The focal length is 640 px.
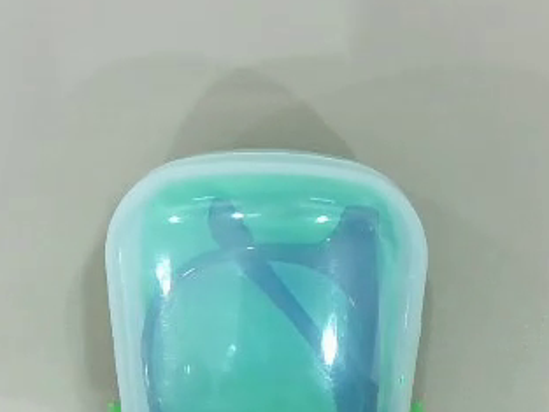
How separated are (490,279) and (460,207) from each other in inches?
0.77

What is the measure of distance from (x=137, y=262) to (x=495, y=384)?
9.6 cm

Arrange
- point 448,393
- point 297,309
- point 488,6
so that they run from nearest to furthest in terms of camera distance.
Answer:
point 297,309 < point 488,6 < point 448,393

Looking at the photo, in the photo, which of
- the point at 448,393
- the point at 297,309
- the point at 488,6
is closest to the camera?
the point at 297,309

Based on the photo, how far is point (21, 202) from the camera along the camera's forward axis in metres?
0.142

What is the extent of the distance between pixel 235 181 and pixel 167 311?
26 millimetres

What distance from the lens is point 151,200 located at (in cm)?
11.2

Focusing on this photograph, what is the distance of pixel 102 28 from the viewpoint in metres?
0.133

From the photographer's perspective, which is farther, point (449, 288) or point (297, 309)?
point (449, 288)

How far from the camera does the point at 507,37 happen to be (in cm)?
13.2

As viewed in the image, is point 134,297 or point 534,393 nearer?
point 134,297

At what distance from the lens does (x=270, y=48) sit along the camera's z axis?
0.438 feet

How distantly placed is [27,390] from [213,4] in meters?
0.106

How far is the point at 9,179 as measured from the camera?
14.1cm

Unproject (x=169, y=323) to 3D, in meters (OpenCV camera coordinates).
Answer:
(-0.019, 0.021, 0.111)

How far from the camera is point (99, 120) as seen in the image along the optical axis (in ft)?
0.450

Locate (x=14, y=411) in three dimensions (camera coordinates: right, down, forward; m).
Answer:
(-0.070, 0.053, 0.154)

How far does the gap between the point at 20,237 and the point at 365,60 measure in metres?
0.090

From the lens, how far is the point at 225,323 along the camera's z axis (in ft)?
0.360

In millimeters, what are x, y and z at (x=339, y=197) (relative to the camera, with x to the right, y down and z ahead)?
(11, -2, 109)

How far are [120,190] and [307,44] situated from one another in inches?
2.07

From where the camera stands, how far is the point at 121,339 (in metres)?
0.113
